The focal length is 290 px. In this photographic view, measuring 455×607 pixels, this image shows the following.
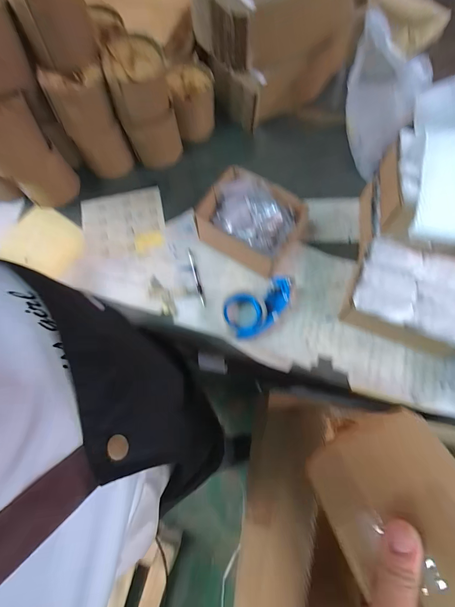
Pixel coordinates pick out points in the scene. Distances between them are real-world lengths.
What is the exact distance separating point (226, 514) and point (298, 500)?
0.715 m

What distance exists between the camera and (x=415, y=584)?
173mm

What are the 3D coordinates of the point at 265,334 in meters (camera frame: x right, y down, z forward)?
(0.075, 0.060, 0.568)

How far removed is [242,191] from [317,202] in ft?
0.615

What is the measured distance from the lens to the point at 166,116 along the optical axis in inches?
25.16

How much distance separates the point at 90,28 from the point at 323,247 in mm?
639

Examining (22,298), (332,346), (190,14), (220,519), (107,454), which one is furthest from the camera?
(220,519)

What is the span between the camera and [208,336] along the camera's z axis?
57.7 cm

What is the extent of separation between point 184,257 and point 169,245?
0.041 metres

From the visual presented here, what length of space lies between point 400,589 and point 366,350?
1.373 ft

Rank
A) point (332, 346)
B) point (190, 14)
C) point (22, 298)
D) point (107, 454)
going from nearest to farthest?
point (107, 454) → point (22, 298) → point (332, 346) → point (190, 14)

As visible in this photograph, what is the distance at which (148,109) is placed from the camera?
2.003 ft

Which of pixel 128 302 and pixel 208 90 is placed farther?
pixel 208 90

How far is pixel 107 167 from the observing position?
683mm

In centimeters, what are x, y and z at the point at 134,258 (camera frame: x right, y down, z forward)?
(-20.2, -9.8, 62.9)

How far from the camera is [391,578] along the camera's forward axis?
0.575 feet

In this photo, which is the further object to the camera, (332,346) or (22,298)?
(332,346)

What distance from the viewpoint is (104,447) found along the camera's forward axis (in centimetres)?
18.2

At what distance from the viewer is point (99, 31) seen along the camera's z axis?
0.594 m

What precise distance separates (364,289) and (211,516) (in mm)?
1125

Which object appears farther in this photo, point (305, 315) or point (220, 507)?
point (220, 507)

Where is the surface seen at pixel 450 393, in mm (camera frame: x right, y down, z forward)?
(399, 161, 516)

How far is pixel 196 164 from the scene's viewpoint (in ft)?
2.294
